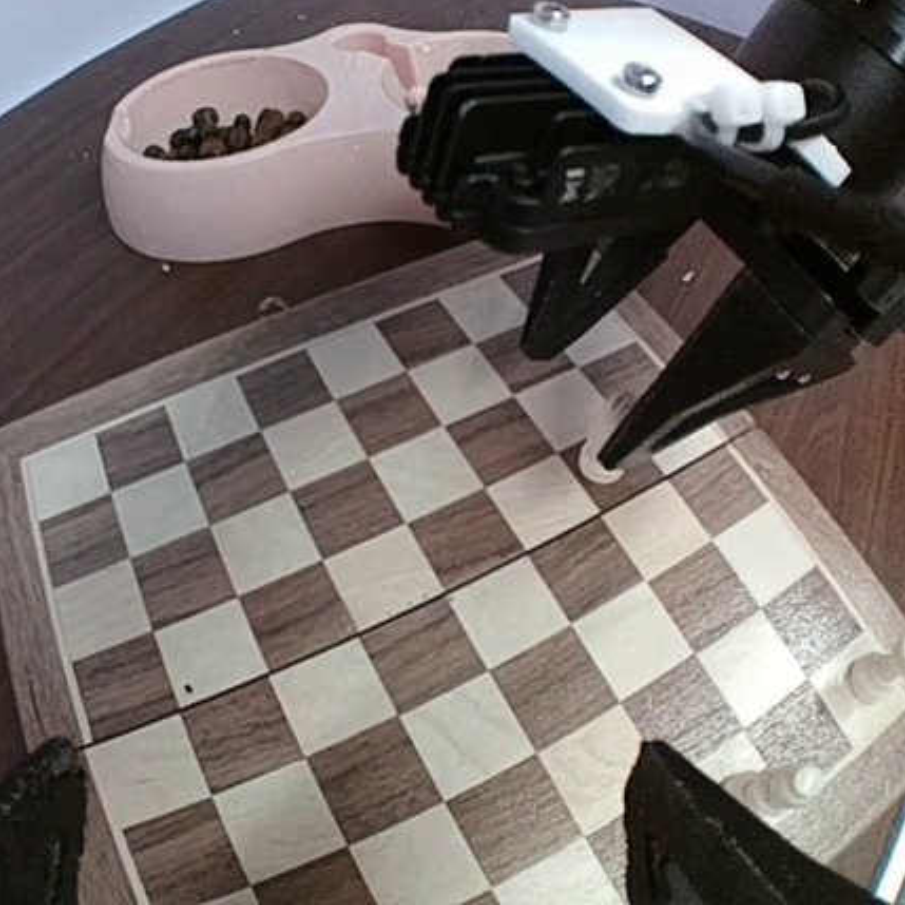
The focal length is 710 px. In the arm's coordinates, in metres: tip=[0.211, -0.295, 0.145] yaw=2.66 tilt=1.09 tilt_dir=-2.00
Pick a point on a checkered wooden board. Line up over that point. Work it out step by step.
Checkered wooden board: at (366, 652)
Spot straight below the gripper: (389, 840)
Error right in the picture ≈ -0.007 m
Error up in the picture ≈ 0.058 m
Picture right, in the arm's axes = (cos(yaw), sin(yaw)) = (cos(2.66), sin(2.66)) = (-0.886, 0.463)
Picture up, in the arm's axes = (-sin(yaw), cos(yaw)) = (-0.463, -0.886)
Move = error right × picture right + error up × picture up = -0.007 × (-0.886, 0.463) + 0.058 × (-0.463, -0.886) = (-0.021, -0.055) m
Target = tip + move = (0.211, -0.295) + (-0.021, -0.055) = (0.190, -0.350) m
Length of the move = √((-0.021)² + (-0.055)²) = 0.059 m
Already lined up (within 0.02 m)? 0.059 ≥ 0.02, so no
